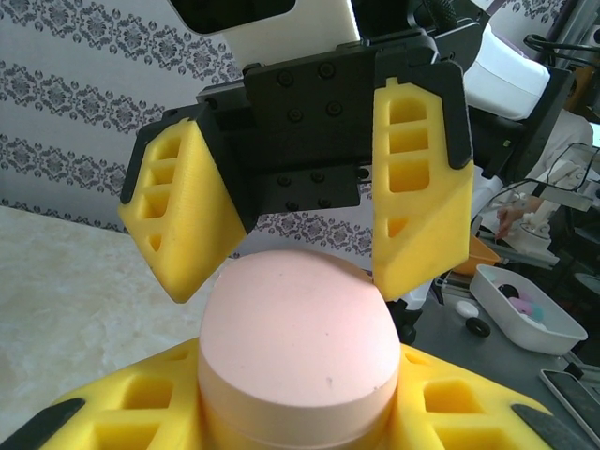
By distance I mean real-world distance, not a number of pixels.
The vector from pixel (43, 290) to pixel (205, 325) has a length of 56.2 centimeters.
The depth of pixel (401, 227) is 9.5 centimeters.
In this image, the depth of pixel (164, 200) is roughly 12.5 centimeters.
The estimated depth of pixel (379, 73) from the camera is 12.0 centimeters.
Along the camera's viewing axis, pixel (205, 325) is 7.2 centimeters out.
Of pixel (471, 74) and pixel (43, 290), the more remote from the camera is pixel (43, 290).
